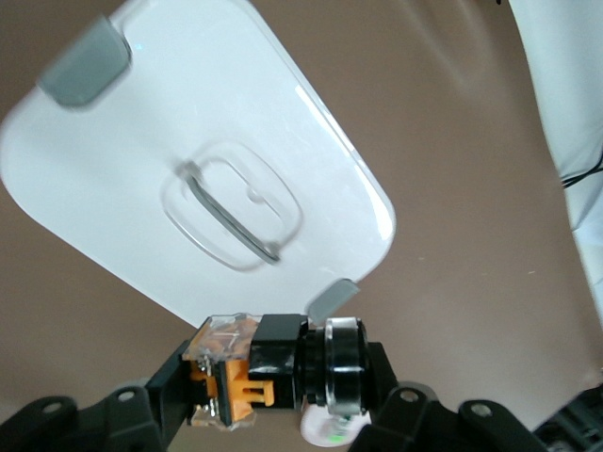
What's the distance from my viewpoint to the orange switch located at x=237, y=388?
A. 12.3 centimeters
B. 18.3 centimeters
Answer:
A
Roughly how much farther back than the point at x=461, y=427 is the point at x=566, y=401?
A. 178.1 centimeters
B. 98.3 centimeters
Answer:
B
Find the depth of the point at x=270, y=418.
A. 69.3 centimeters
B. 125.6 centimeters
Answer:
A
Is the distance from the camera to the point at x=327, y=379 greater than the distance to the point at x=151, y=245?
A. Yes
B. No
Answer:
B
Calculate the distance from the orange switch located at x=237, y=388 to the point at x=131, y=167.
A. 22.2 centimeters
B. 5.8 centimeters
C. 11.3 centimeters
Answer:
A
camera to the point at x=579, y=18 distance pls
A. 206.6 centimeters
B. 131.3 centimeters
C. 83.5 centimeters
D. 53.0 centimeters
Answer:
D
